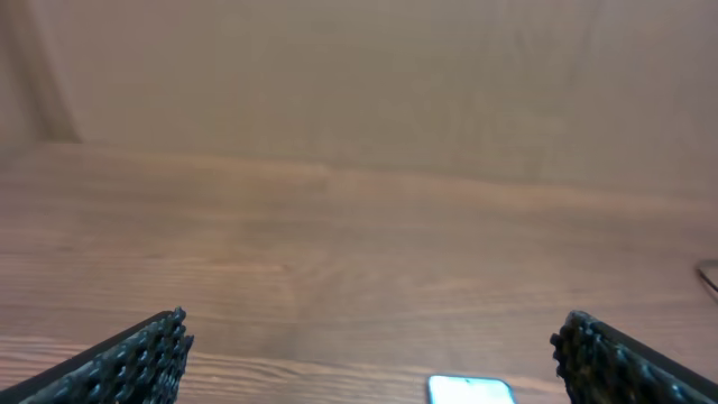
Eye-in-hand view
> The distance from the gripper fingertips to the phone at (460,386) is what in cm?
The phone at (460,386) is 29.3 cm away.
